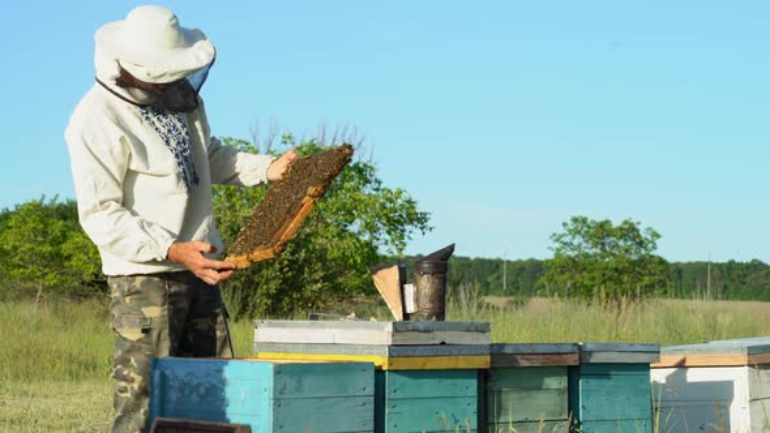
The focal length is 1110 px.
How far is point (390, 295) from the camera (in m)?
4.309
